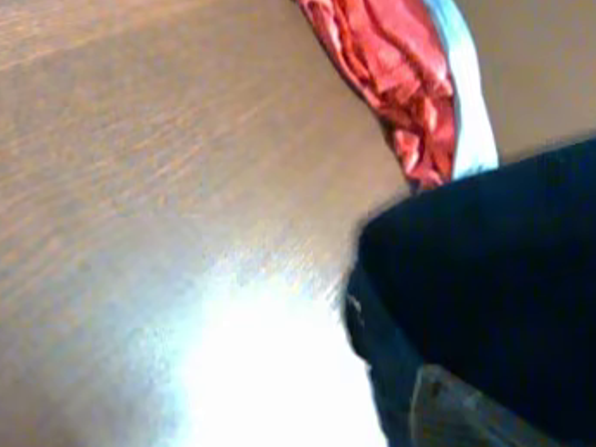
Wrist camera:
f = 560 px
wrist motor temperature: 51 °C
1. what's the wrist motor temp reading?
The wrist motor is at 51 °C.
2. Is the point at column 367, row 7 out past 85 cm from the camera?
No
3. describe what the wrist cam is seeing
A blurry close-up of a brown wood-look surface with a bright glare, a crumpled shiny red and pale blue fabric-like item at the top, and a large dark object on the right.
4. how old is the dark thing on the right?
Can't tell from a photo.
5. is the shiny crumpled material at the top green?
No, it's red.
